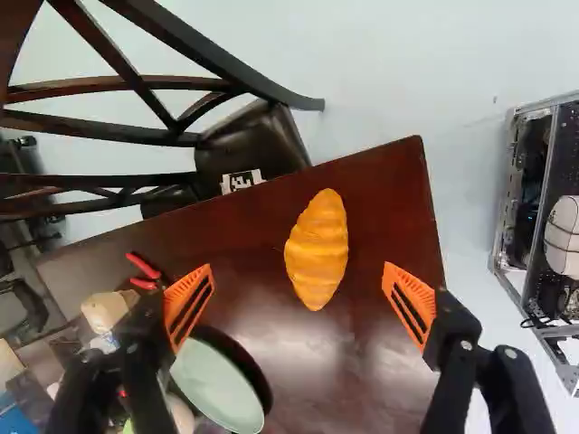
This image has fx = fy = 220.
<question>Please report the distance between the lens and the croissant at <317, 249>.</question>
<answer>0.206 m</answer>
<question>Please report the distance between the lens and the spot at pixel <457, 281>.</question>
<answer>0.835 m</answer>
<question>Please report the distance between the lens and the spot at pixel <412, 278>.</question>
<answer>0.151 m</answer>
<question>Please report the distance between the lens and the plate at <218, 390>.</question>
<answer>0.454 m</answer>
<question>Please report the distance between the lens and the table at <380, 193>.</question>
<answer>0.204 m</answer>
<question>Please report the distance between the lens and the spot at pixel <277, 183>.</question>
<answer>0.247 m</answer>
